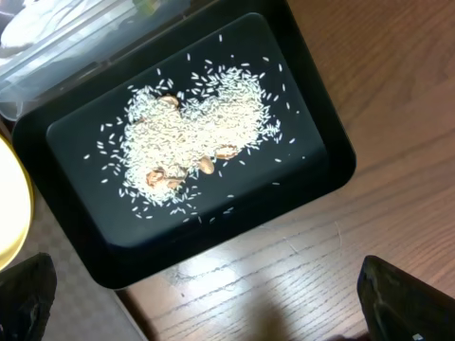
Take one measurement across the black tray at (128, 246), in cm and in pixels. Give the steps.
Real size: about 27.4 cm
Opposite edges: (47, 202), (318, 76)
Size in pixels = sqrt((318 - 47)^2 + (202 - 76)^2) = 299 px
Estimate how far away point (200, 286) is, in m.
0.34
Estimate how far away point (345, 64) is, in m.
0.29
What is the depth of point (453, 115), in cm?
29.2
